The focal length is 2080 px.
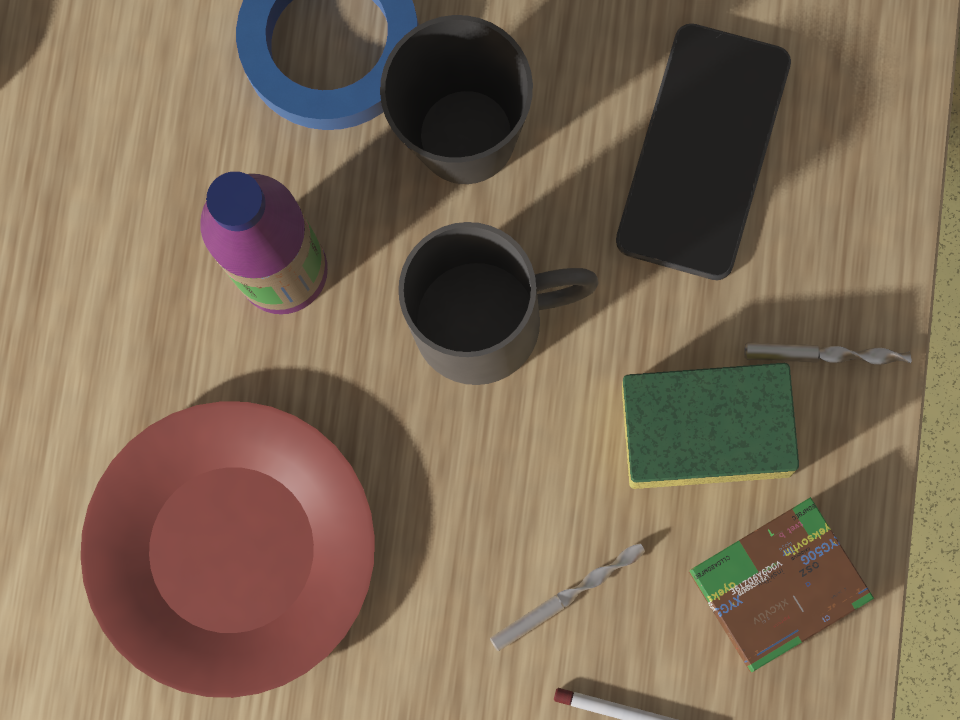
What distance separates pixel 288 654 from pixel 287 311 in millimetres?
209

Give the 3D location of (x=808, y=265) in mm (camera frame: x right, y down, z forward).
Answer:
(201, -58, 1273)

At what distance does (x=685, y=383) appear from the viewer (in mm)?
1224

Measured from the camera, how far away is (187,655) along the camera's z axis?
1240mm

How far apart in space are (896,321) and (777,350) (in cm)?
7.6

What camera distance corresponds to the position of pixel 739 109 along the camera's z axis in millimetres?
1283

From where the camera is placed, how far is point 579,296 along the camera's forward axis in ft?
4.066

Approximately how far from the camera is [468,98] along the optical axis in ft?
4.257

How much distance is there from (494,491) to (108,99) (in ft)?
1.143

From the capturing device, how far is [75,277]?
4.248 ft

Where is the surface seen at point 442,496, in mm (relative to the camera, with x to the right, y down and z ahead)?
(-23, 83, 1260)

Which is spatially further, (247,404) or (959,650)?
(959,650)

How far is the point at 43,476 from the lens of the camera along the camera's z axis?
1275 mm

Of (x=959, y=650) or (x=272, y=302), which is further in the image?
(x=959, y=650)

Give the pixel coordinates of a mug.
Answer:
[479,301]

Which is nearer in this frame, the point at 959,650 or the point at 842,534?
the point at 842,534

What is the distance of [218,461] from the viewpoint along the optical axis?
126.5cm

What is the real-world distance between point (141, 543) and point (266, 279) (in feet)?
0.630
